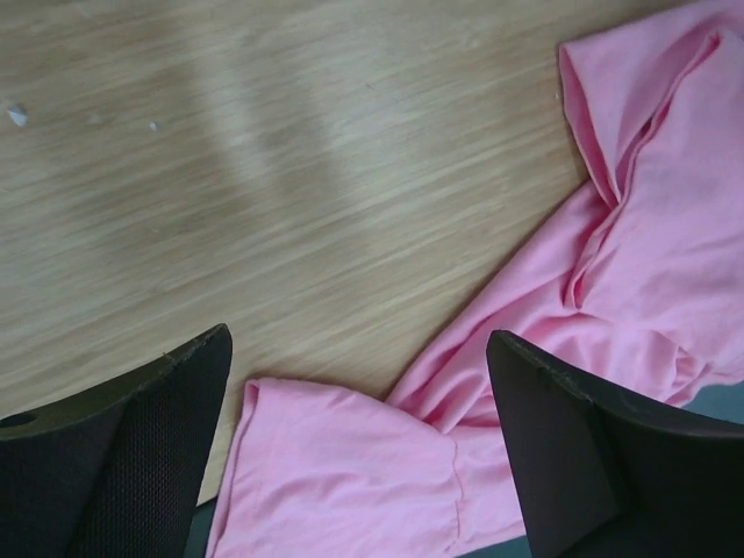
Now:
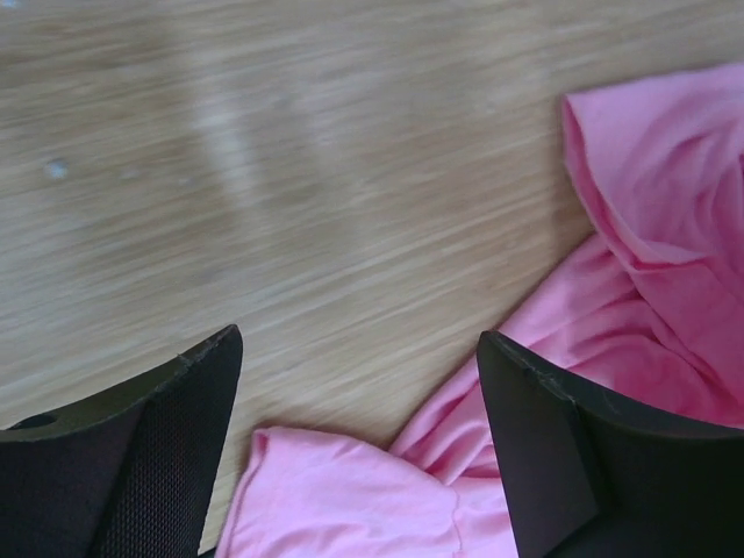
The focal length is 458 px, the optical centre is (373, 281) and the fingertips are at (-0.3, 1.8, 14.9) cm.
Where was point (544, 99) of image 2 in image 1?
[537, 27]
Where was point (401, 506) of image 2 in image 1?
[399, 455]
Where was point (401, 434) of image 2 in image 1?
[398, 384]
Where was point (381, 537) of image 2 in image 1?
[381, 485]
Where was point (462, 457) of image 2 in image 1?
[459, 405]
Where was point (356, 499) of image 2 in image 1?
[353, 448]
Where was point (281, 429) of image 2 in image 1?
[273, 380]
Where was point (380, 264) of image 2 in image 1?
[365, 211]
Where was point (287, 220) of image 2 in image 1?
[263, 166]
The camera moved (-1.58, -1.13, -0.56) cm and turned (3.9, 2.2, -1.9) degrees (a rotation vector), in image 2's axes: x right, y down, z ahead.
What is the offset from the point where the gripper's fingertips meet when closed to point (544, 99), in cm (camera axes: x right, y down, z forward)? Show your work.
Same point in image 1: (537, 27)
Lens distortion: small
With the camera's turn undone = (537, 27) rotated by (-3.9, -2.2, 1.9) degrees = (520, 74)
Disparity in y = 74 − 99 = -25 px
Pixels from centre = 74 − 281 = -207 px
Depth = (focal length × move down − pixels from centre × move ahead) ÷ disparity = (458 × (-1.13) − (-207) × (-0.56)) ÷ (-25) = (-517.54 − 115.92) ÷ (-25) = -633.46 ÷ (-25) = 25.3 cm
Right of the camera ≈ 9.6 cm
Down from the camera ≈ -10.2 cm
Offset = (right, down, depth) − fingertips = (9.6, -10.2, 25.3) − (-0.3, 1.8, 14.9) = (9.9, -12.0, 10.4) cm
If I closed now, would that point be between the fingertips? no
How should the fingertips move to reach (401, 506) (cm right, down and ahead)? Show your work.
Same point in image 1: (399, 455)
Lens distortion: small
With the camera's turn undone = (399, 455) rotated by (-3.9, -2.2, 1.9) degrees = (375, 492)
Disparity in x = 375 − 401 = -26 px
Pixels from centre = 375 − 373 = 2 px
Depth = (focal length × move right − pixels from centre × move ahead) ÷ disparity = (458 × (-1.58) − 2 × (-0.56)) ÷ (-26) = (-723.64 − (-1.12)) ÷ (-26) = -722.52 ÷ (-26) = 27.8 cm
Right of the camera = (x − centre x) × depth ÷ focal length = (401 − 373) × 27.8 ÷ 458 = 1.7 cm
Down from the camera = (y − centre y) × depth ÷ focal length = (506 − 281) × 27.8 ÷ 458 = 13.7 cm
Offset = (right, down, depth) − fingertips = (1.7, 13.7, 27.8) − (-0.3, 1.8, 14.9) = (2.0, 11.9, 12.9) cm
If I closed now, would that point be between the fingertips? no
